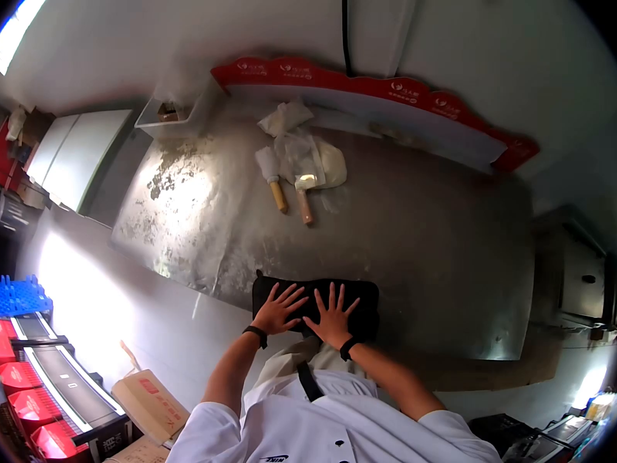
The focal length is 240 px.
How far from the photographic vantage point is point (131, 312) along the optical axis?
4.282ft

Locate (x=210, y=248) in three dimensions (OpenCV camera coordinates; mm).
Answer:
(-319, 56, 725)

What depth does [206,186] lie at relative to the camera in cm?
78.0

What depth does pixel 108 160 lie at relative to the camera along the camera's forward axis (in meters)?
0.869

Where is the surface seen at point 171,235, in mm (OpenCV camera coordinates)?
(-474, 10, 726)

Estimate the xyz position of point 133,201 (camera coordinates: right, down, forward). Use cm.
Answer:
(-71.2, -12.6, 76.6)

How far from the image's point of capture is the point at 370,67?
632 mm

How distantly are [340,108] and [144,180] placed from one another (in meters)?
0.840

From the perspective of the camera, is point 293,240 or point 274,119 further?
point 274,119

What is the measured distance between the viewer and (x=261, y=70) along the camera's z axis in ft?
2.271

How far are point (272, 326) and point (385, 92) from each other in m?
0.818

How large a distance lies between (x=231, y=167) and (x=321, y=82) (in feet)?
1.426

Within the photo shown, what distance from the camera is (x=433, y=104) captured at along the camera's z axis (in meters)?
0.654

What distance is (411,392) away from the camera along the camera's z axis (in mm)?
327

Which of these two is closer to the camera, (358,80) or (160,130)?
(358,80)

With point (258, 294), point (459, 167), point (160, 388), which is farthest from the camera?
point (160, 388)

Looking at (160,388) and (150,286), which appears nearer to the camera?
(160,388)

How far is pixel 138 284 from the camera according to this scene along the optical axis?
58.15 inches

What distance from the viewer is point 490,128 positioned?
62.9 centimetres

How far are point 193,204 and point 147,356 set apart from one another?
5.374 feet

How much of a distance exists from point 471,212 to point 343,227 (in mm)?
507

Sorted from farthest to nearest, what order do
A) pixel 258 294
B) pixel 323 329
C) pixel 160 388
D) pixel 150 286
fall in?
pixel 150 286
pixel 160 388
pixel 258 294
pixel 323 329

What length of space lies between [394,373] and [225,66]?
108.4 centimetres
